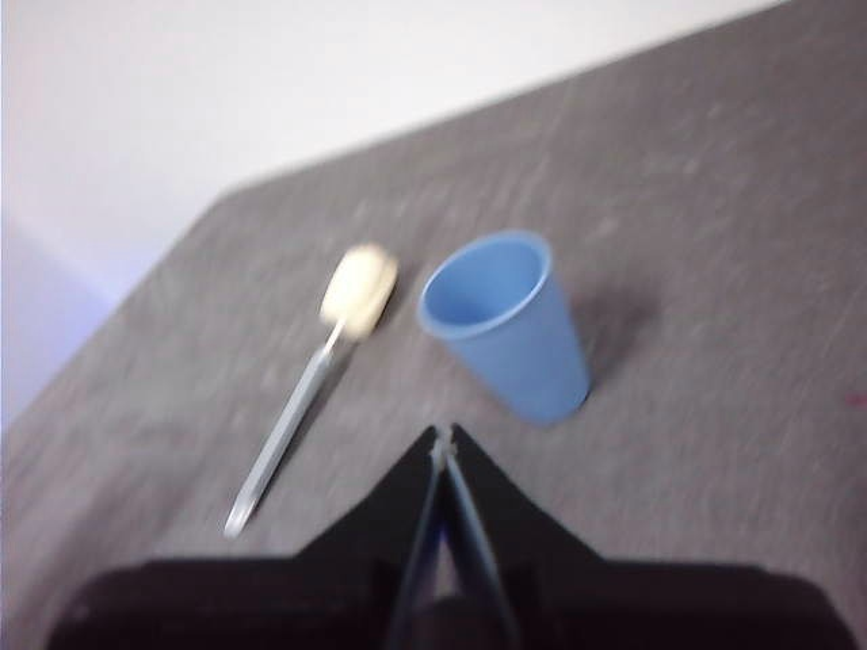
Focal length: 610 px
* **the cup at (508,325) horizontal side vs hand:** right
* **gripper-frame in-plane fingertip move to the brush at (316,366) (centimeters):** left by 11.0, then down by 15.4
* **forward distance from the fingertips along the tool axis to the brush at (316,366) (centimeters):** 36.4
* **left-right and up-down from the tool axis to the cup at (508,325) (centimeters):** right by 3.5, then down by 4.5
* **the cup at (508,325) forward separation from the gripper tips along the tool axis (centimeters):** 18.4
